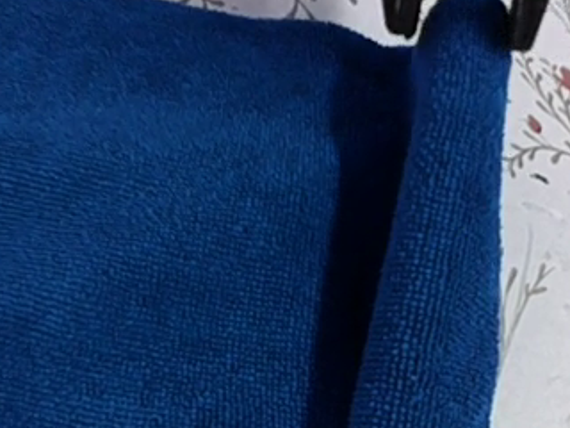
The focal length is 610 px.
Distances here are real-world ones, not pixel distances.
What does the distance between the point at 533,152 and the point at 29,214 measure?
13.2 centimetres

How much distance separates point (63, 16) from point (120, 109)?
34mm

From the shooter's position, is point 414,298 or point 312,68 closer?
point 414,298

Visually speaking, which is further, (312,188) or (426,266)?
(312,188)

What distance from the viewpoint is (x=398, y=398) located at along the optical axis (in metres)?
0.092

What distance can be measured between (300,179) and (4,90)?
70 mm

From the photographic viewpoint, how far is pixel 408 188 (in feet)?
0.367

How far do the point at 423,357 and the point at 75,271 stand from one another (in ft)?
0.206

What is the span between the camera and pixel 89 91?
0.425 feet

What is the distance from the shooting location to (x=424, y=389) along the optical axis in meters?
0.093

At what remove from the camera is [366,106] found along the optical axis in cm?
14.2

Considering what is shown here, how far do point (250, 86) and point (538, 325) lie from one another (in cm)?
8.8

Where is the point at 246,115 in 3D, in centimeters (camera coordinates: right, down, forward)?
(-0.9, -2.2, 13.4)

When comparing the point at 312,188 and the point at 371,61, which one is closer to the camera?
the point at 312,188

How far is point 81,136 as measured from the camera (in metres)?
0.121

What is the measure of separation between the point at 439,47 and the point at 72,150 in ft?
0.254

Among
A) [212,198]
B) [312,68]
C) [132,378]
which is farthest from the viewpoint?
[312,68]

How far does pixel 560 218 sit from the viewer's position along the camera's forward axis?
15.2 centimetres

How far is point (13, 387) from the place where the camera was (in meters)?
0.094

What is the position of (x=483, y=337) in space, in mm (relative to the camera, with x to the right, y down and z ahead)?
(35, 22, 102)

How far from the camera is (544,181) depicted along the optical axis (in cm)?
15.8

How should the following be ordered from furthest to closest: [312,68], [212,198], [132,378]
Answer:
[312,68]
[212,198]
[132,378]

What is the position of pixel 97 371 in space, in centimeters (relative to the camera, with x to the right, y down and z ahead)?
(-3.3, 2.6, 9.9)
